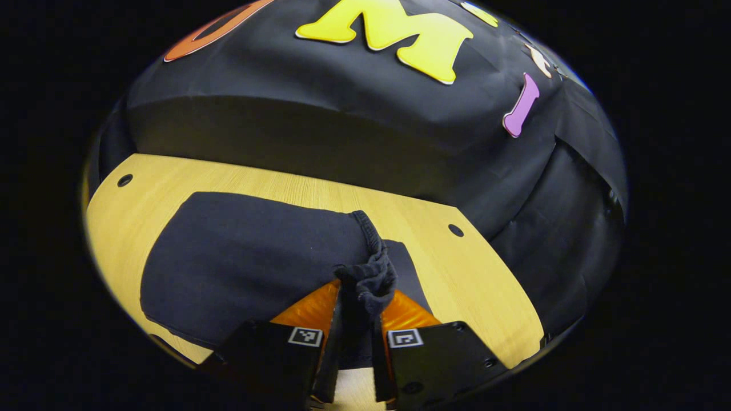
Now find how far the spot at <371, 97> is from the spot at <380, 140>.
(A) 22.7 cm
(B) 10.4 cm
(B) 10.4 cm
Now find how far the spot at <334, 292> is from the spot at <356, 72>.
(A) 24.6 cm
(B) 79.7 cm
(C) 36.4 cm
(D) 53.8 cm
(C) 36.4 cm
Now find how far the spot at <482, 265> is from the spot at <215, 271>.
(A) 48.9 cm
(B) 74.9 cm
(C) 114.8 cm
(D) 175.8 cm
(A) 48.9 cm
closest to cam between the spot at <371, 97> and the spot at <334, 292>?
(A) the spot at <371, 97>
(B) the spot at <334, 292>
(B) the spot at <334, 292>
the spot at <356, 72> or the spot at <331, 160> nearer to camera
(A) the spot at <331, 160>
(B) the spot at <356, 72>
(B) the spot at <356, 72>
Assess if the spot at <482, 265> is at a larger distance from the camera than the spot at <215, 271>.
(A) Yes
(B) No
(A) Yes
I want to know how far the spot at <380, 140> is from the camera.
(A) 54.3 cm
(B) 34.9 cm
(B) 34.9 cm
